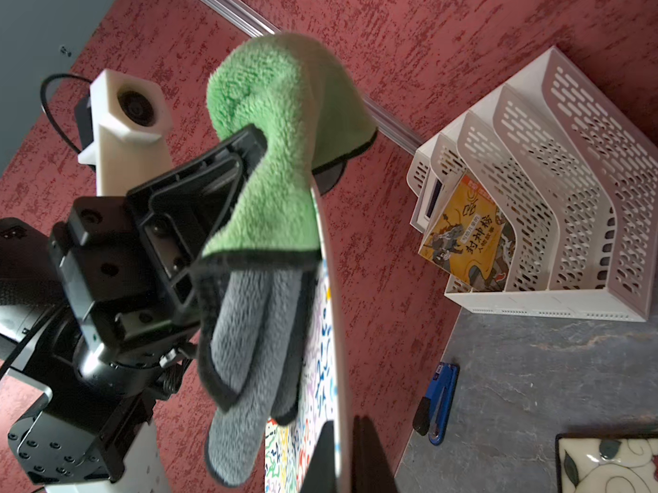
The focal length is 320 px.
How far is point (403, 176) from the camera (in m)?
0.807
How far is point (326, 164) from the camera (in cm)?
15.2
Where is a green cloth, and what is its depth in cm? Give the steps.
Pixel: (281, 85)
Endpoints: (287, 251), (294, 34)
Span in pixels = √((294 - 287)² + (251 - 34)²) = 217 px
Actual span ≈ 8.4 cm
Distance = focal length × actual span / span in pixels = 320 × 8.4 / 217 = 12.4 cm
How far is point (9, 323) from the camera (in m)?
0.197
